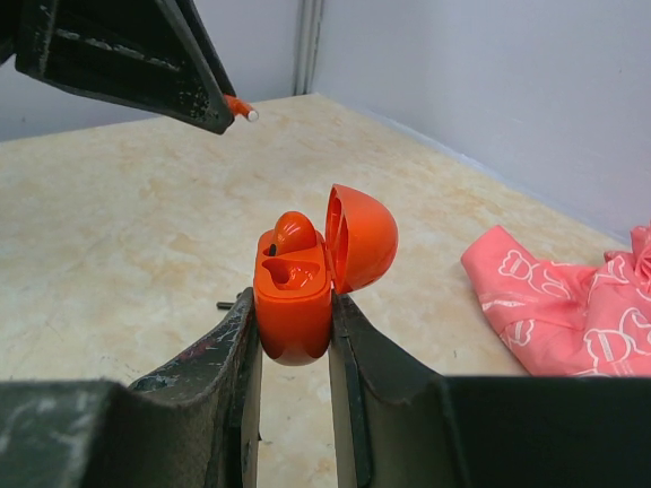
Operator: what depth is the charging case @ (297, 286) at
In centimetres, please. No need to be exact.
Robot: 12 cm.
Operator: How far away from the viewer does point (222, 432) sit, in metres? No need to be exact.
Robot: 0.07 m.
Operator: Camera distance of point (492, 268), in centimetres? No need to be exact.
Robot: 41 cm.
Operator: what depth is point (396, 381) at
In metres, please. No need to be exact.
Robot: 0.08 m.
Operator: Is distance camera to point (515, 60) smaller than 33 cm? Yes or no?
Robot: No.
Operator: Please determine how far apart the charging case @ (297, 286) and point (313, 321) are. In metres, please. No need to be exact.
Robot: 0.01 m.
